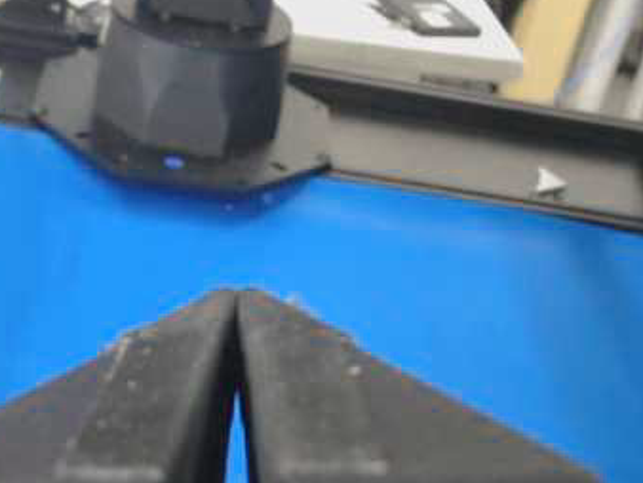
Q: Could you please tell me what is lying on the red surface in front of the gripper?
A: The surface in front of the gripper is actually blue rather than red, and nothing distinct can be seen lying on it.
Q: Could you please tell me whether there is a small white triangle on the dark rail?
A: Yes, there is.
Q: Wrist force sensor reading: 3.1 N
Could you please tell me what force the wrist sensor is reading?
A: The wrist force sensor is reading 3.1 N.
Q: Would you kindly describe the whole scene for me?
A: The view looks past two worn, dark gripper fingers towards a bright blue surface. Beyond it runs a dark rail, with a black cylindrical base on a bolted plate at the left. A white object with a dark item on top sits behind the rail, and some blurry tan and pale shapes are at the upper right.
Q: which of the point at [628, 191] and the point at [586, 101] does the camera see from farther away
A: The point at [586, 101].
